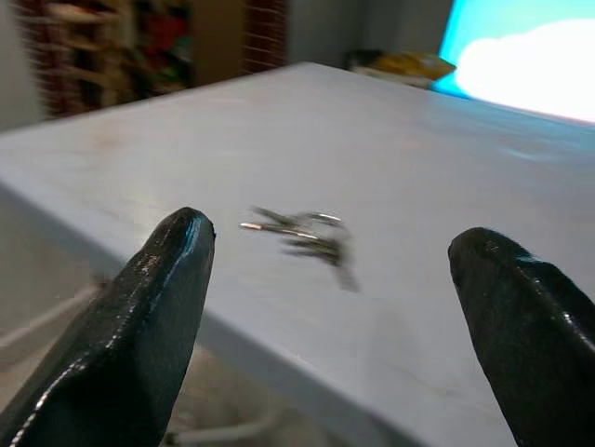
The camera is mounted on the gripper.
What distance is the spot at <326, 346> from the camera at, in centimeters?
Somewhere near 21.5 centimeters.
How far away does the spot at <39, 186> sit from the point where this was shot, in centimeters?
33.5 centimeters from the camera.
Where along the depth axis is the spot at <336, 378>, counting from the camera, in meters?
Estimated at 0.198 meters.
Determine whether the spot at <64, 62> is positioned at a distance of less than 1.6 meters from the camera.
yes
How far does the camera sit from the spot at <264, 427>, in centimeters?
It's 76.6 centimeters away.
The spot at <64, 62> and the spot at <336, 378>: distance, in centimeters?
My estimate is 98.6 centimeters.
